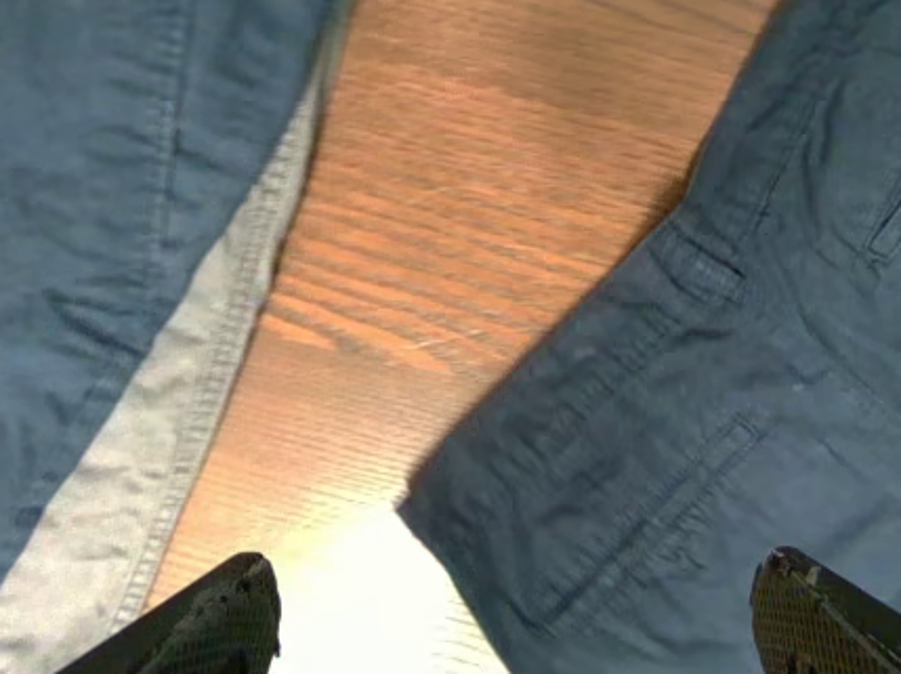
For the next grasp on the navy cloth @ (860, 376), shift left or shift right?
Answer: Should be right.
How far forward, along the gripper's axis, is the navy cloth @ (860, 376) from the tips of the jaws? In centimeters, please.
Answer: 22.5 cm or so.
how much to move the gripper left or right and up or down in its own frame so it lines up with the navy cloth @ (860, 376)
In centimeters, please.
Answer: Move 16.9 cm to the right and 9.0 cm down.
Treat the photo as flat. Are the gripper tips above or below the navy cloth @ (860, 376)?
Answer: In the photo, the gripper tips are below the navy cloth @ (860, 376).
